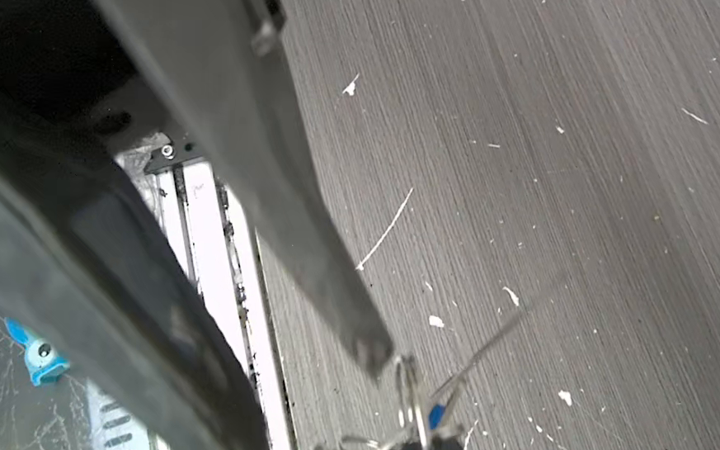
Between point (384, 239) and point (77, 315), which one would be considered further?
point (384, 239)

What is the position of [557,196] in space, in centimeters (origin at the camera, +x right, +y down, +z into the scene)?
(15.9, -2.1, 42.8)

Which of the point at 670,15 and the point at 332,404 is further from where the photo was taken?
the point at 670,15

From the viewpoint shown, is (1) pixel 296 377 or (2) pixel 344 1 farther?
(2) pixel 344 1

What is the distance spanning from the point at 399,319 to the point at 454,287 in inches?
1.83

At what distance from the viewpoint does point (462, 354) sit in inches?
16.28

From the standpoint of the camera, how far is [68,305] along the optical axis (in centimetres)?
8.0

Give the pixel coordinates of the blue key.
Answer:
(439,410)

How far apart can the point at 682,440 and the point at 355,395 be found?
0.23 meters

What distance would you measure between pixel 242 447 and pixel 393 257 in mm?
349

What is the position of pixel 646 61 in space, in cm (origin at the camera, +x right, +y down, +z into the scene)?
(25.0, -13.3, 44.3)

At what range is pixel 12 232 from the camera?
0.256ft

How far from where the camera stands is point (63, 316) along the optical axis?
0.264ft

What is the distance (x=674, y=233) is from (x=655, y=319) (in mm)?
66

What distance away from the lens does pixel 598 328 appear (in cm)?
40.7

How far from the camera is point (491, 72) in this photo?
1.486 feet

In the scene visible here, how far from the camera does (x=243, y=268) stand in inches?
17.27

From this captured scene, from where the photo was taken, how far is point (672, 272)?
0.41 metres
